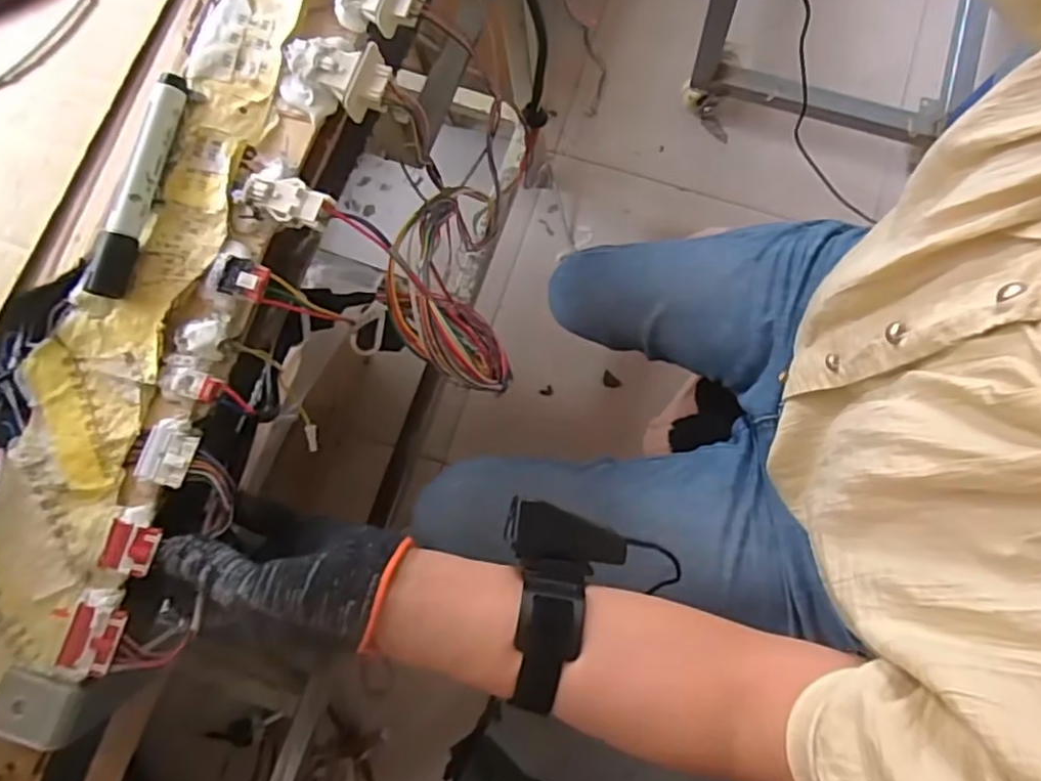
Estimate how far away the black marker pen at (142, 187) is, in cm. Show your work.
Edges: (179, 76), (100, 299)
True size across the line of sight ~ 13.2 cm
Apparent size = sqrt((179 - 100)**2 + (299 - 76)**2) = 237 px
Focal length ~ 650 px
Depth = focal length * true size / apparent size = 650 * 13.2 / 237 = 36.2 cm
